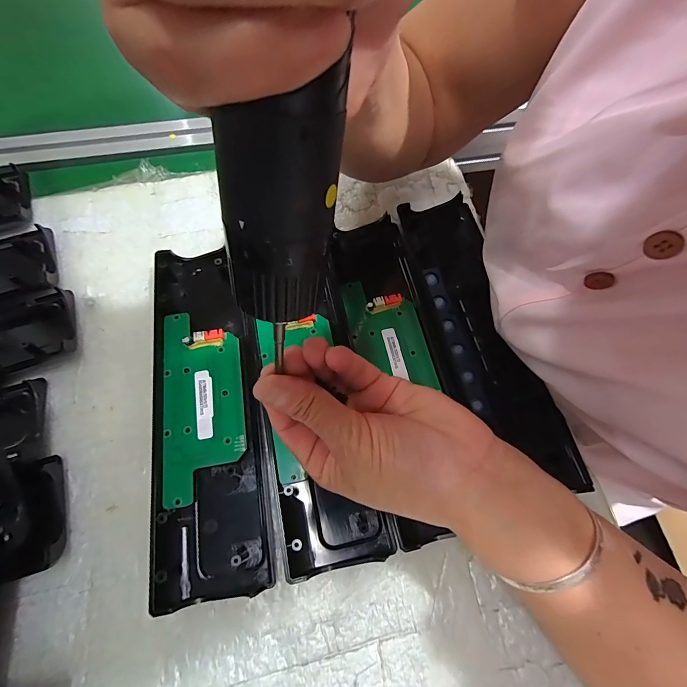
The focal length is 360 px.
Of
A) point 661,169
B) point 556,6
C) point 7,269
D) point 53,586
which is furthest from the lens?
point 7,269

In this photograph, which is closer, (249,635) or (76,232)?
(249,635)

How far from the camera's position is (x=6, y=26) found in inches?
35.49

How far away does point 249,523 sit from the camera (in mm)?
228

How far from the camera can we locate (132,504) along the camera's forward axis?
9.12 inches

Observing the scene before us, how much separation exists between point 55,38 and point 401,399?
139.1cm

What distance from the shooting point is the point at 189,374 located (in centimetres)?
25.9

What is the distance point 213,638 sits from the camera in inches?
8.04

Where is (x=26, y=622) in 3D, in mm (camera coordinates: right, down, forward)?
(-189, 166, 207)

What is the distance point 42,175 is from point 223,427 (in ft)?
1.06

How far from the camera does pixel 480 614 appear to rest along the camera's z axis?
8.40 inches

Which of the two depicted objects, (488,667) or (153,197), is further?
(153,197)

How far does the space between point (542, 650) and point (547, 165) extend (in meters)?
0.27

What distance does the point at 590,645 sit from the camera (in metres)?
0.16

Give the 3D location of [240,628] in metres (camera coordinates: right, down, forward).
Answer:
(-0.061, 0.169, 0.206)

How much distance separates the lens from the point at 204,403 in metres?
0.25

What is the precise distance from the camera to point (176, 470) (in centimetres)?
23.0

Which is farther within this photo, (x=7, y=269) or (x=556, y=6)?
(x=7, y=269)

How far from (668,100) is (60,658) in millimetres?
385

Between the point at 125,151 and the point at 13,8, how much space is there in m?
0.95

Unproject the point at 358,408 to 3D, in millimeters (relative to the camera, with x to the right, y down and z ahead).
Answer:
(8, 35, 191)

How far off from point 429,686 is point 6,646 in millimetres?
246

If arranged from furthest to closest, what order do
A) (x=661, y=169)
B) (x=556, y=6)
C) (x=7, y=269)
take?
(x=7, y=269), (x=556, y=6), (x=661, y=169)
